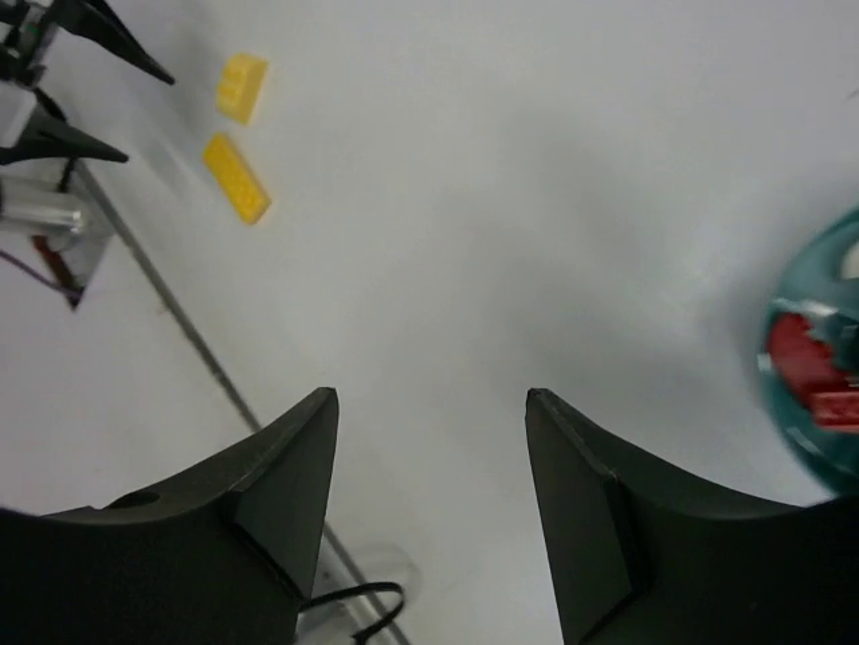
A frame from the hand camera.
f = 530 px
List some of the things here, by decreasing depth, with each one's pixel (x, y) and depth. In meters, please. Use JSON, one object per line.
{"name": "yellow block", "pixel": [222, 157], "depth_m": 0.508}
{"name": "yellow block", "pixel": [239, 86], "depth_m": 0.484}
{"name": "teal bowl", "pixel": [812, 286], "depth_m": 0.257}

